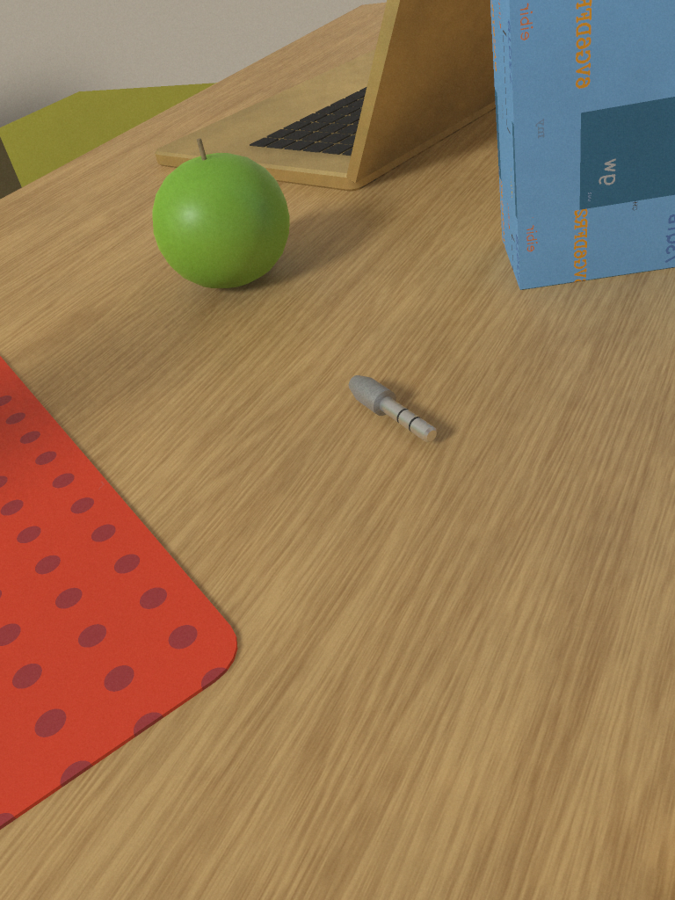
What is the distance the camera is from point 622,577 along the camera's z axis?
0.228 meters

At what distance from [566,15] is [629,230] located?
0.315 feet

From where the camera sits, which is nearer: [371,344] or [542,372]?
[542,372]

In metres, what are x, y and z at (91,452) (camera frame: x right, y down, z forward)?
(-0.103, 0.001, 0.328)

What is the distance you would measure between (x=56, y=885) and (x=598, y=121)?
1.072 feet

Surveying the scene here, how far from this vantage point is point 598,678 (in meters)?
0.204

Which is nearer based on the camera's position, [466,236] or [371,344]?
[371,344]

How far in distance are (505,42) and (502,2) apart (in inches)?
0.59

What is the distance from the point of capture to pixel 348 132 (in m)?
0.578

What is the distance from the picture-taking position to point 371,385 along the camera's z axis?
12.24 inches

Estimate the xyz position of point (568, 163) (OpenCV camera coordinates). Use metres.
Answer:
(0.099, -0.122, 0.335)

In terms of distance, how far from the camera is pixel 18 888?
0.614 feet

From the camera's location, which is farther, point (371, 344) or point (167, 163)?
point (167, 163)

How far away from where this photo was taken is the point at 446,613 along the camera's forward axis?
9.02 inches

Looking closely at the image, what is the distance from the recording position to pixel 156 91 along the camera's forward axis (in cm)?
531.5

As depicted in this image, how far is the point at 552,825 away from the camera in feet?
0.580

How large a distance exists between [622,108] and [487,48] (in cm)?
24.6
